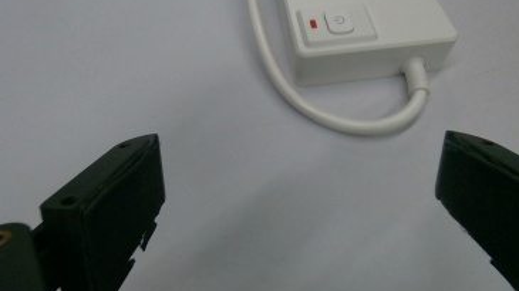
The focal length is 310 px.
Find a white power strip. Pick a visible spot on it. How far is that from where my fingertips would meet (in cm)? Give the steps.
Where the fingertips would meet: pixel (293, 148), depth ≈ 11.4 cm
White power strip: pixel (370, 30), depth ≈ 15.9 cm
Ahead = object depth - fingertip depth = 15.9 - 11.4 = 4.5 cm
Right of the fingertips ≈ 4.4 cm
Down from the fingertips ≈ -5.8 cm
Distance = sqrt(ahead^2 + right^2 + down^2) = sqrt(4.5^2 + 4.4^2 + (-5.8)^2) = 8.6 cm
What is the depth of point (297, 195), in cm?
14.3
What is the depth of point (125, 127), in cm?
16.5
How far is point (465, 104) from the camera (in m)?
0.167
